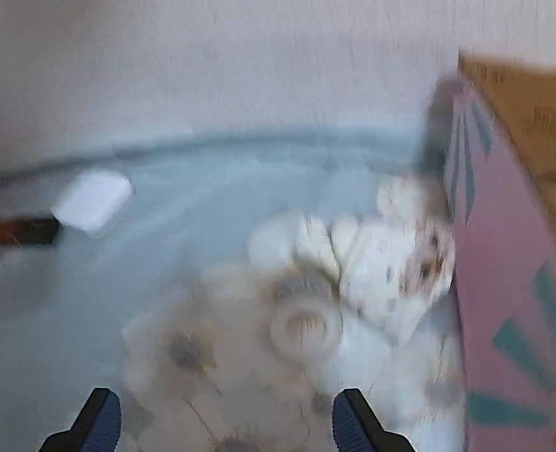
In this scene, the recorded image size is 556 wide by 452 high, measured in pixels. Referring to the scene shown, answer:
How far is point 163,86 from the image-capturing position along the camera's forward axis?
269 mm

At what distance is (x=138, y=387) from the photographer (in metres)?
0.196

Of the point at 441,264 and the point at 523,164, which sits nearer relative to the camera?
the point at 523,164

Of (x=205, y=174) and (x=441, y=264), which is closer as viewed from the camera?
(x=441, y=264)

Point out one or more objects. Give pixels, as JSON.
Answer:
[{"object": "pink patterned cardboard container", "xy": [540, 307]}]

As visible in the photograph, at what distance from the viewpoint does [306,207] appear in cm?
27.4

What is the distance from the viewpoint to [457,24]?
21.0cm

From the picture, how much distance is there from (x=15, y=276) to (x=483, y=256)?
1.064 feet

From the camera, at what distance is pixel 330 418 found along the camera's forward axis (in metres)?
0.178

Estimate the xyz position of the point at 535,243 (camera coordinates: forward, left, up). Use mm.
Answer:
(133, -102, -2)

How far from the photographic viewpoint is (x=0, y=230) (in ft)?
0.912

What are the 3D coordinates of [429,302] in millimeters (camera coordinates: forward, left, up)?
(185, -76, -35)

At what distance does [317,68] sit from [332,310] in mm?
157

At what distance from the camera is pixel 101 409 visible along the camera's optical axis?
86 mm

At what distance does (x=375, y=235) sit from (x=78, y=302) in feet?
0.634

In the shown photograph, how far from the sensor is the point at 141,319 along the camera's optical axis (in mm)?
226

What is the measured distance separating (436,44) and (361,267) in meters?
0.156
